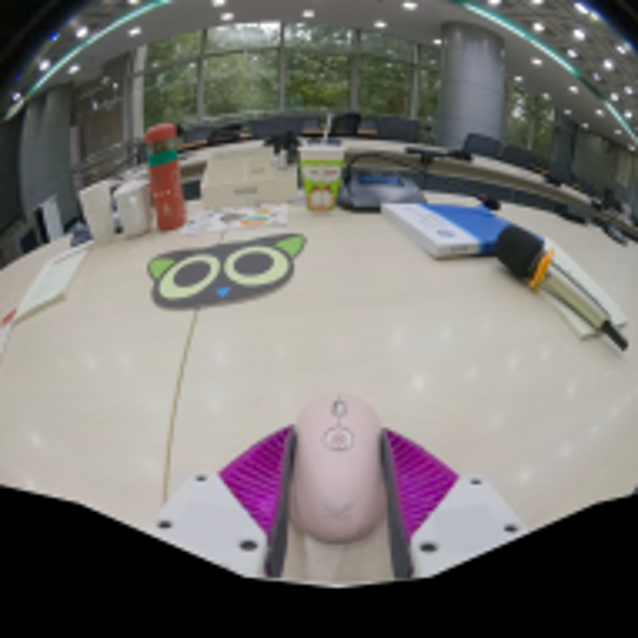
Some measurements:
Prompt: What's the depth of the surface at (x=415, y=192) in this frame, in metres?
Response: About 0.601 metres from the camera.

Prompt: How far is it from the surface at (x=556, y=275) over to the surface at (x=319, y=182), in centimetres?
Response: About 42.4 centimetres.

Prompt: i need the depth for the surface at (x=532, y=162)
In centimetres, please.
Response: I'd estimate 282.8 centimetres.

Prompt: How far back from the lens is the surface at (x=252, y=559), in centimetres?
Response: Approximately 5.3 centimetres.

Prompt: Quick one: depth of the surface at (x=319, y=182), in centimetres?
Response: Estimated at 48.8 centimetres.

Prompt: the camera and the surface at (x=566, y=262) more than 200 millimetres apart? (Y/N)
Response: Y

